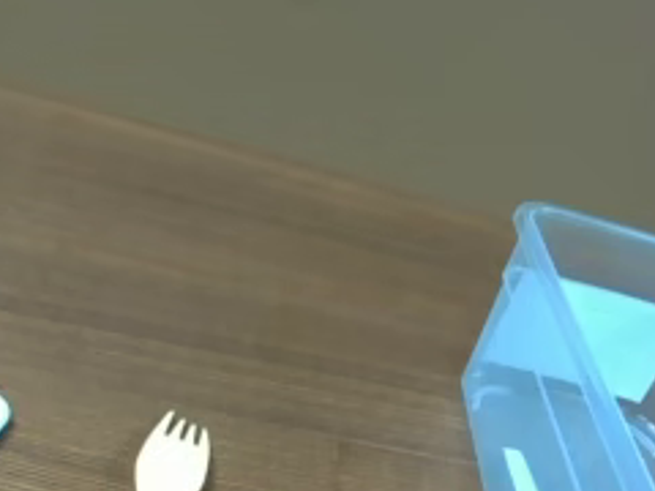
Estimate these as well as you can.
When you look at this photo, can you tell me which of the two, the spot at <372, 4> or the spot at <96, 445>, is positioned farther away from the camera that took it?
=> spot at <372, 4>
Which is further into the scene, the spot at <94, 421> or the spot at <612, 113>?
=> spot at <612, 113>
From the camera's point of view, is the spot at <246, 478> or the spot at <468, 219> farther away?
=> spot at <468, 219>
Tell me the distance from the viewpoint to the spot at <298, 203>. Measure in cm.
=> 57.8
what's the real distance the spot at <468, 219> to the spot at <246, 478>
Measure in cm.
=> 34.3
